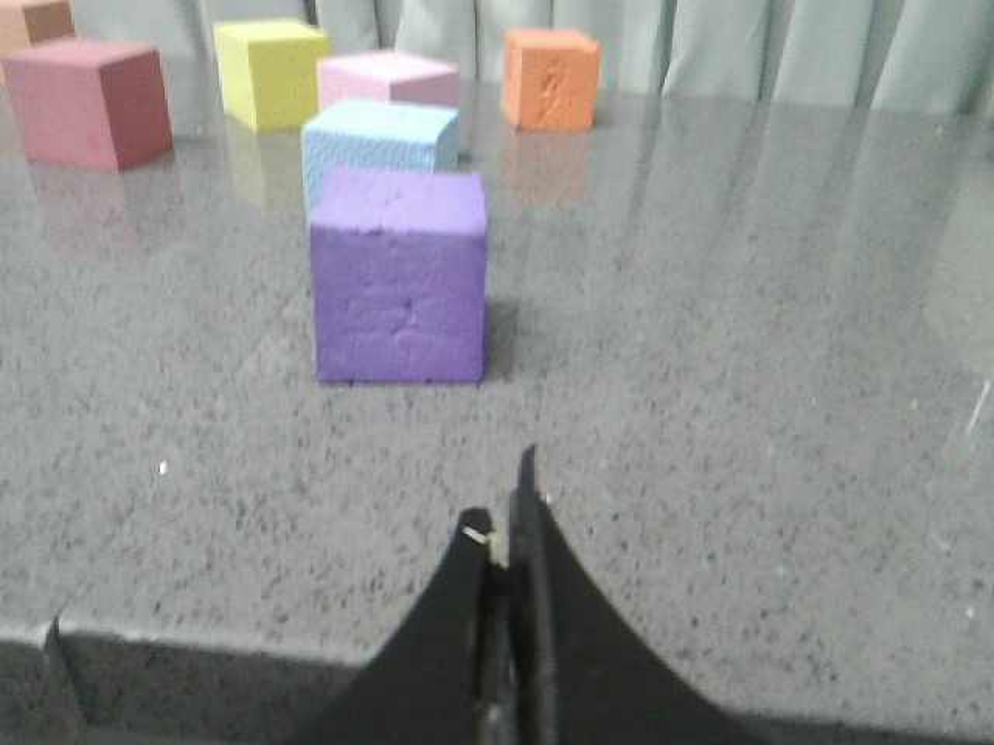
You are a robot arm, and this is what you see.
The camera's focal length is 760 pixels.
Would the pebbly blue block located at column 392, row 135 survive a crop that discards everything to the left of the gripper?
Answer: No.
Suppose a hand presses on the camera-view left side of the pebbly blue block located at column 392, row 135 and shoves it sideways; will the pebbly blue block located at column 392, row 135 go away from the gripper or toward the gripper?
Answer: Toward the gripper.
